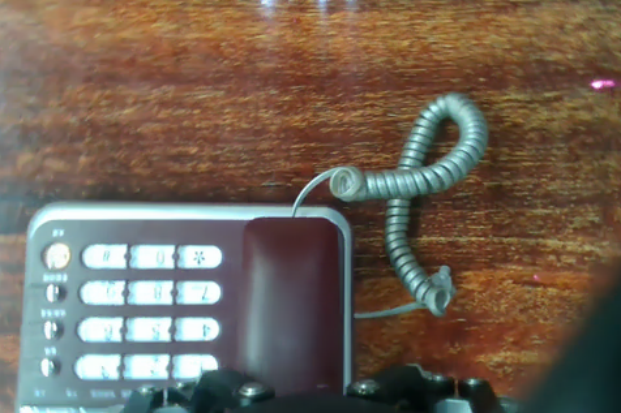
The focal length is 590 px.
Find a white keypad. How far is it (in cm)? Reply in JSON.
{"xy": [103, 256], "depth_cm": 29.5}
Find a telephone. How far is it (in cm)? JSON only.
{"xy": [179, 291], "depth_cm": 29.5}
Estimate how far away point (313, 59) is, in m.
0.327
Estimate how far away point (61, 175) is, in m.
0.323
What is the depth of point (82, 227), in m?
0.296
